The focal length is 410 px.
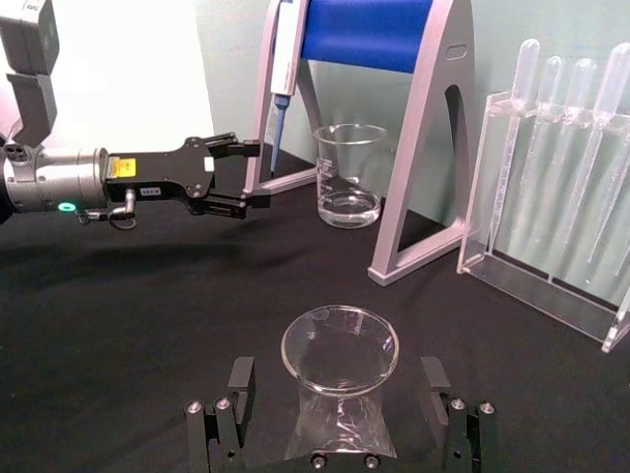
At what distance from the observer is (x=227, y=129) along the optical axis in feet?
3.326

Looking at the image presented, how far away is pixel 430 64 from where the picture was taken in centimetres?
35.0

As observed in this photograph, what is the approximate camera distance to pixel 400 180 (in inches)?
15.36

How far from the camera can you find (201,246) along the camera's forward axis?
50.3 cm

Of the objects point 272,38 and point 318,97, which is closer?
point 272,38

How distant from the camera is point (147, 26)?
2.935 ft

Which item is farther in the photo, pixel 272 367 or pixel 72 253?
pixel 72 253

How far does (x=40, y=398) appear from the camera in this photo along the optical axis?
1.026 ft

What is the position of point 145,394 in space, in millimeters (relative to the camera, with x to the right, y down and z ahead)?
(-131, 123, 313)

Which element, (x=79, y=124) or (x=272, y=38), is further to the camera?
(x=79, y=124)

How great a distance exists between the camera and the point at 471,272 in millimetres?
436

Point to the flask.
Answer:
(340, 355)

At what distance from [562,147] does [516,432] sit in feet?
0.851

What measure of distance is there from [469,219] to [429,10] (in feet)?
0.644

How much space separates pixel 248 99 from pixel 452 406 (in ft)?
2.737

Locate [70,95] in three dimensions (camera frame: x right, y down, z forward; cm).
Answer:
(-52.6, -30.4, 87.7)

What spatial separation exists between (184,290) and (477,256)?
319mm

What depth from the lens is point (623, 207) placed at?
1.170 feet
